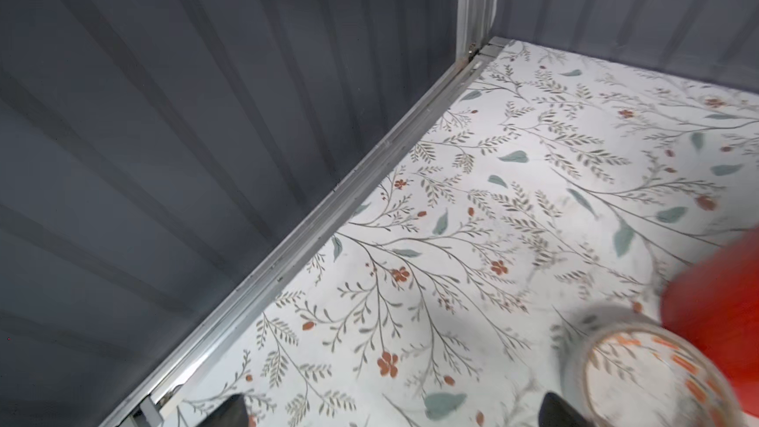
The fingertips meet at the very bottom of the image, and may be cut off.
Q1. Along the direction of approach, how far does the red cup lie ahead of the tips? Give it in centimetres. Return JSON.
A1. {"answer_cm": 7.3}

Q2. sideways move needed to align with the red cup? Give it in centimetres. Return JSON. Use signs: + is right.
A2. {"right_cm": 20.1}

